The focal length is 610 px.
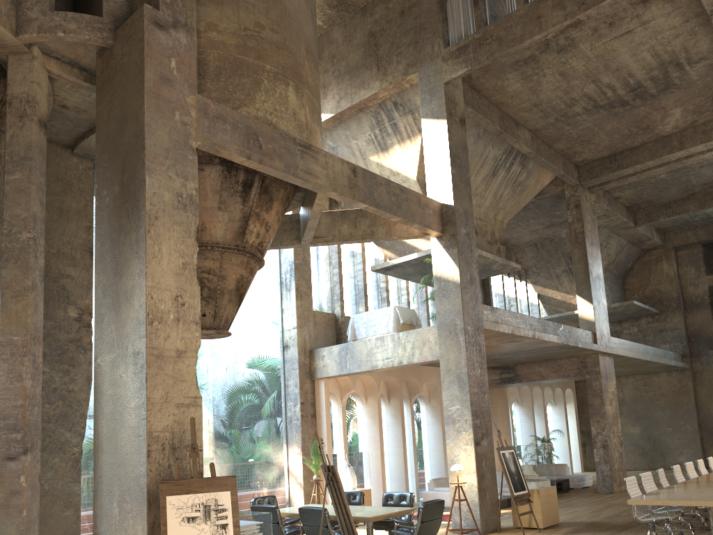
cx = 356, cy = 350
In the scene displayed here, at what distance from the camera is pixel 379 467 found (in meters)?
15.8

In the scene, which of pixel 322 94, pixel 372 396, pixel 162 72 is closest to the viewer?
pixel 162 72

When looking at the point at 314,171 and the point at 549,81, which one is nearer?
the point at 314,171

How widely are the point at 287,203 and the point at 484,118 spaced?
5.96 metres

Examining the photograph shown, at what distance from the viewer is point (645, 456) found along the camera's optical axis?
24.6 metres

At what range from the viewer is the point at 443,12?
1257cm

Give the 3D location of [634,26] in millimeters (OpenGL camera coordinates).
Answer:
(5346, 6214, -11761)

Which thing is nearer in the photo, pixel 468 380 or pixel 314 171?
pixel 314 171

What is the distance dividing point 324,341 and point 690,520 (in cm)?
878

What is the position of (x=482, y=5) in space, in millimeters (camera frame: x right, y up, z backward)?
(2468, 6736, -11950)

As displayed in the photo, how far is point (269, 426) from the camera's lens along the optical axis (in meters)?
54.5

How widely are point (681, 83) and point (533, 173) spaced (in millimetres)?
4267

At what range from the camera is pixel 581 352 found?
1670 centimetres

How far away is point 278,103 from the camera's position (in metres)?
9.13

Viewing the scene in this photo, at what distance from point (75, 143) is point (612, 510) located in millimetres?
12471

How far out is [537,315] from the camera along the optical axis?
24.7 metres

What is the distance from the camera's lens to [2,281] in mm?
6539

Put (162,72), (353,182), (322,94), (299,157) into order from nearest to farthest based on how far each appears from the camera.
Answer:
(162,72)
(299,157)
(353,182)
(322,94)

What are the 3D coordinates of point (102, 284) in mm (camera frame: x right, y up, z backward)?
(-2743, 710, -6614)

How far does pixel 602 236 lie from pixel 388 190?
14.2 meters

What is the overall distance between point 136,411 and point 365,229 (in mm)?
7184

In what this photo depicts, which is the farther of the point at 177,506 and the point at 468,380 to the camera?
the point at 468,380

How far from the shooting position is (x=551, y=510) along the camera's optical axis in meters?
11.5
